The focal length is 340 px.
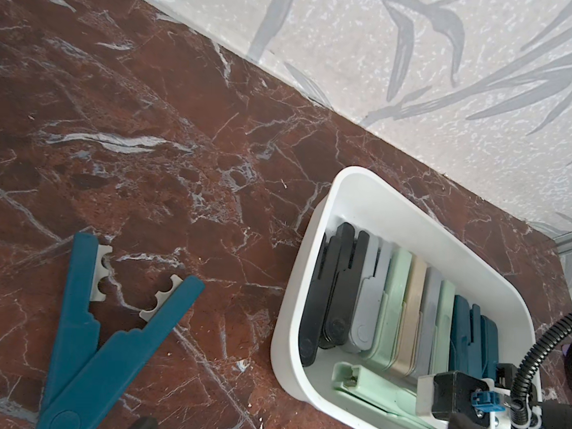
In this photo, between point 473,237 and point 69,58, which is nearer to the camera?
point 69,58

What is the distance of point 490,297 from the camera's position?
1.551 ft

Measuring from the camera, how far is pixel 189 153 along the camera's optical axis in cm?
37.0

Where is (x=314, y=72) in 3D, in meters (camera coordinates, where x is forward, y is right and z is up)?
(0.517, 0.043, 0.193)

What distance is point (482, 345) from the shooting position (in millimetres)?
443

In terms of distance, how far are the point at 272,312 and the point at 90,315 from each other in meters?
0.160

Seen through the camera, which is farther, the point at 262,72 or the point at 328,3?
the point at 262,72

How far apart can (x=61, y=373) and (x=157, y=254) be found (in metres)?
0.113

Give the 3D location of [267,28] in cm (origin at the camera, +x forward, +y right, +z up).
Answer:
(47.3, -2.3, 22.9)

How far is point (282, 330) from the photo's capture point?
0.288 metres

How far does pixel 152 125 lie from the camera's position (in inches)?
14.26

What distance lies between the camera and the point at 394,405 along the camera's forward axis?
29.7 cm

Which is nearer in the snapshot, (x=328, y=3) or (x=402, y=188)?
(x=328, y=3)

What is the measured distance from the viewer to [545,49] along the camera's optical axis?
457 millimetres

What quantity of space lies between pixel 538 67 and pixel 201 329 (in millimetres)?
547

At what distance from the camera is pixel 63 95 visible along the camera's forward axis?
33.0 cm

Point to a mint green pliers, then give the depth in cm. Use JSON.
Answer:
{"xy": [374, 392], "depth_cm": 29.1}

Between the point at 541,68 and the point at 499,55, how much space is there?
6.8 cm
